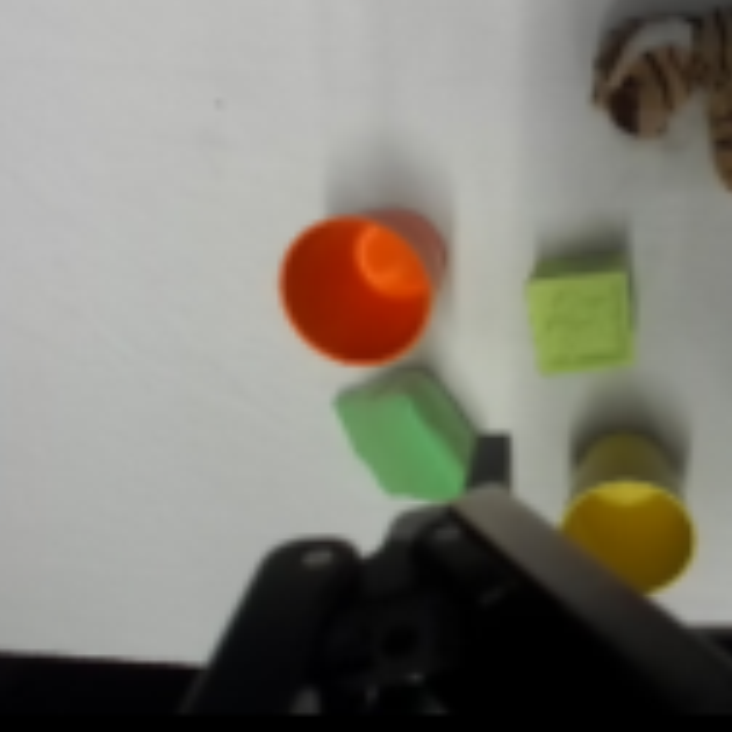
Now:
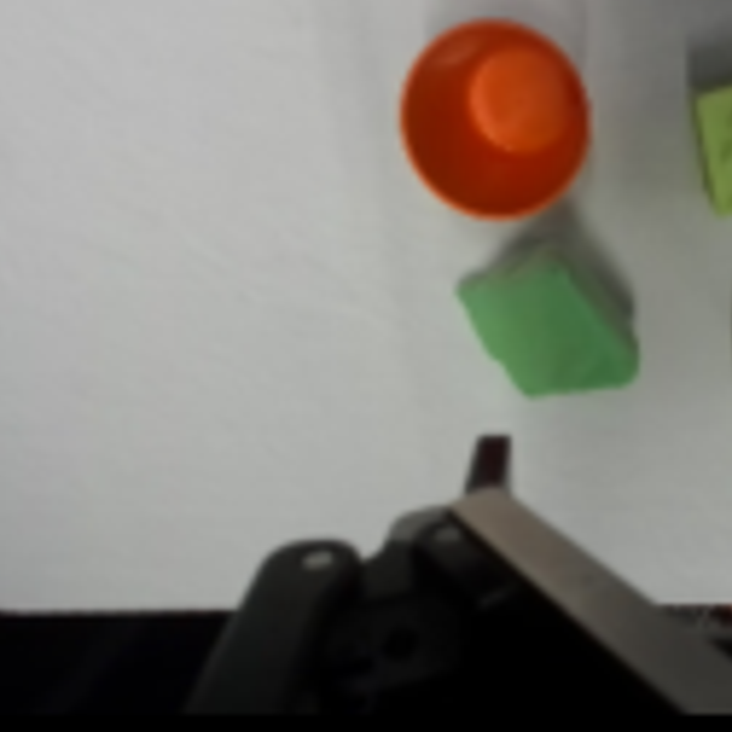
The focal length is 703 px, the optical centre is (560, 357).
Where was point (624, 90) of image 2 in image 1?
[484, 258]
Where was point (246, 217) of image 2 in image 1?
[156, 321]
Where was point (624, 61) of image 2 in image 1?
[485, 236]
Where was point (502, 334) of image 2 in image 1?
[365, 445]
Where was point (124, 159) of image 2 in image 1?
[53, 262]
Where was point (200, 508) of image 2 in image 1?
[83, 566]
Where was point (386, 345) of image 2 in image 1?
[269, 440]
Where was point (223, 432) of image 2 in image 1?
[113, 500]
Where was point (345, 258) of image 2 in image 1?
[240, 364]
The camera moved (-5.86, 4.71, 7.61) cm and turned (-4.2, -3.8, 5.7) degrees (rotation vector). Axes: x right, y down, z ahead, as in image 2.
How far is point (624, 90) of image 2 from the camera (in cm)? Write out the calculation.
Same point in image 1: (484, 258)
Lens distortion: small
Corrected for the turn = (484, 258) rotated by (4.2, 3.8, -5.7) degrees = (518, 211)
Shift in y = 211 - 90 = 121 px
Pixels from centre = 211 - 357 = -146 px
Depth = (focal length × move down - pixels from centre × move ahead) / shift = (703 × 4.71 - (-146) × 7.61) / 121 = (3311.13 - (-1111.06)) / 121 = 4422.19 / 121 = 36.5 cm
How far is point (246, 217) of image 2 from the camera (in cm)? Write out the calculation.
Same point in image 1: (156, 321)
Lens distortion: small
Corrected for the turn = (156, 321) rotated by (4.2, 3.8, -5.7) degrees = (210, 308)
Shift in y = 308 - 217 = 91 px
Pixels from centre = 308 - 357 = -49 px
Depth = (focal length × move down - pixels from centre × move ahead) / shift = (703 × 4.71 - (-49) × 7.61) / 91 = (3311.13 - (-372.89)) / 91 = 3684.02 / 91 = 40.5 cm
